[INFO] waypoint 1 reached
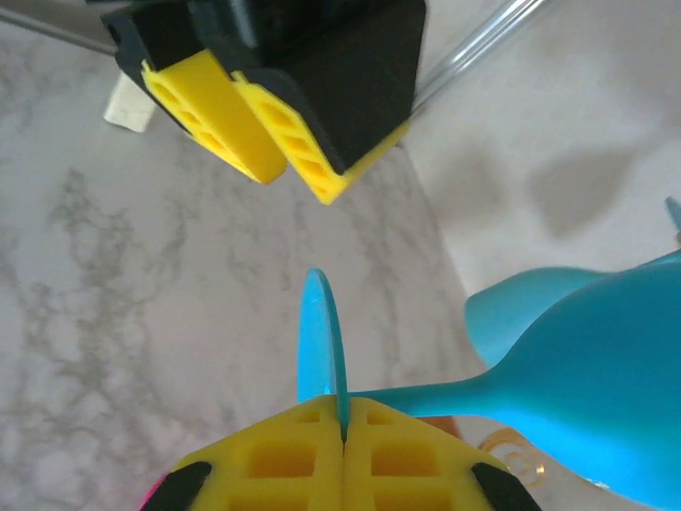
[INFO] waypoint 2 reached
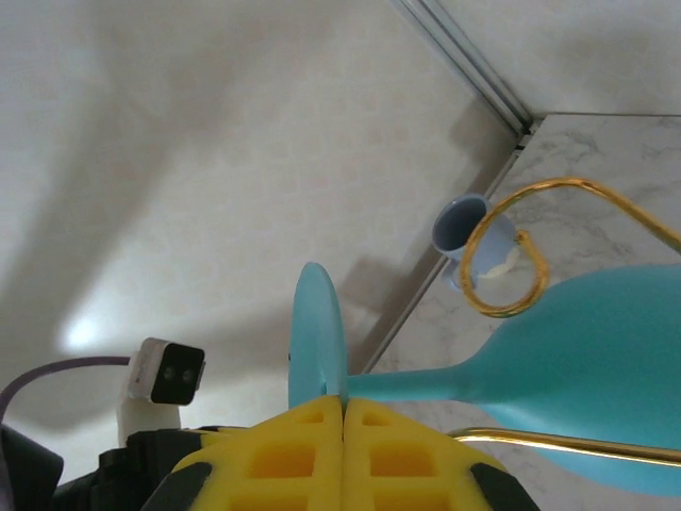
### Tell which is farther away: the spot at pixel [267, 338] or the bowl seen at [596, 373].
spot at pixel [267, 338]

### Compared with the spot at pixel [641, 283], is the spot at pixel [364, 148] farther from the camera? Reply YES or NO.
YES

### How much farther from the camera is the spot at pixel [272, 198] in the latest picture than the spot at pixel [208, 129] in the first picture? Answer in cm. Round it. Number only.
46

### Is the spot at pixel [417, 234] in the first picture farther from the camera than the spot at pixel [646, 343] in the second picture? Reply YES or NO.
YES

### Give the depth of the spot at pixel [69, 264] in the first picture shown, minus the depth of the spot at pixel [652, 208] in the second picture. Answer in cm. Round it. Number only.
-12

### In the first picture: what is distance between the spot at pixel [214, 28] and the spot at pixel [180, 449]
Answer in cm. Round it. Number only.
33

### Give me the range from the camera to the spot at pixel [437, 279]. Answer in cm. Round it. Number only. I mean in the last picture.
67

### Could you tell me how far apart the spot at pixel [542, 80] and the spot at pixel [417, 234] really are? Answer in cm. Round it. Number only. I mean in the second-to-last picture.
31

